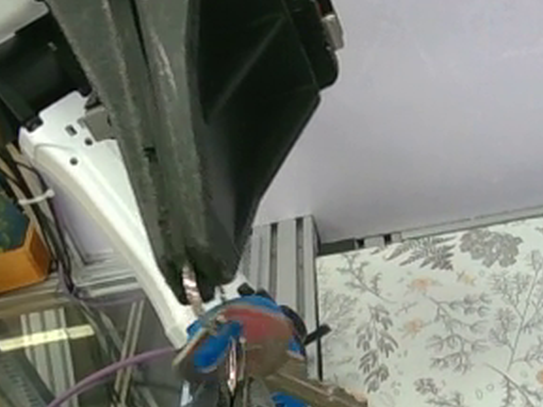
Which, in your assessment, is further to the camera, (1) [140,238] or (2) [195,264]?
(1) [140,238]

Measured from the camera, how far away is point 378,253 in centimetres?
78.0

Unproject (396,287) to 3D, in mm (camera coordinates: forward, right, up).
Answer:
(732, 123, -84)

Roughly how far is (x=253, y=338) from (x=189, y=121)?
46 millimetres

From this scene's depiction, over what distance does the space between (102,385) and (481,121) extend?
0.472 metres

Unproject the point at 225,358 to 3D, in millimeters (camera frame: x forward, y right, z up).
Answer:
(149, -9, -32)

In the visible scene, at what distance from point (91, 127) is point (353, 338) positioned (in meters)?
0.317

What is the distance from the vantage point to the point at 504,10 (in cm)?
72.3

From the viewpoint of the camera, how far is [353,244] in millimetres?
829

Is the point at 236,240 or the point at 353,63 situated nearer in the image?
the point at 236,240

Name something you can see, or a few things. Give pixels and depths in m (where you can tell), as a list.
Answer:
- keyring (193,293)
- blue-headed key (246,343): 0.150 m

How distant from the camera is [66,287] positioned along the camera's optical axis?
33.65 inches

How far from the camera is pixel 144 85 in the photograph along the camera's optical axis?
0.521ft

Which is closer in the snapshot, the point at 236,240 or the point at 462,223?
the point at 236,240

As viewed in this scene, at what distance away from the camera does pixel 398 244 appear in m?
0.784

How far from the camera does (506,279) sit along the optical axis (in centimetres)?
70.3

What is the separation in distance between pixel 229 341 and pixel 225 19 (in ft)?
0.264

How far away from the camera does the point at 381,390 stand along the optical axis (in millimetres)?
629
